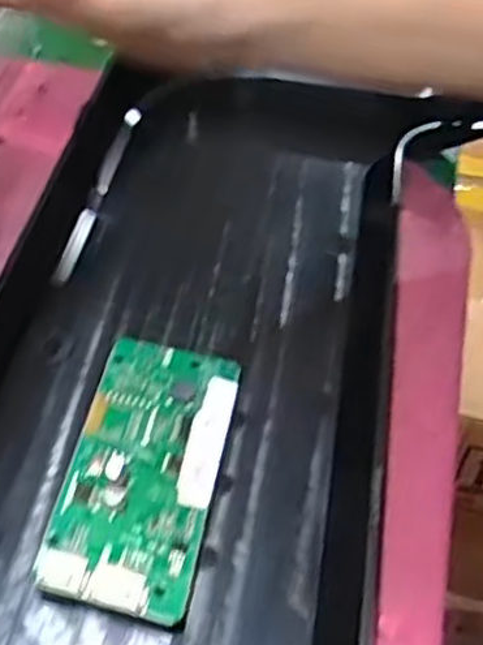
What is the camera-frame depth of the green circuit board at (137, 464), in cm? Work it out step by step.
Opposite edges: (169, 346), (102, 609)
True size across the line of sight ≈ 9.2 cm
Size in the image = √((169 - 102)² + (609 - 346)²) = 271 px
Focal length ≈ 830 px
Depth = focal length × true size / size in the image = 830 × 9.2 / 271 = 28.2 cm
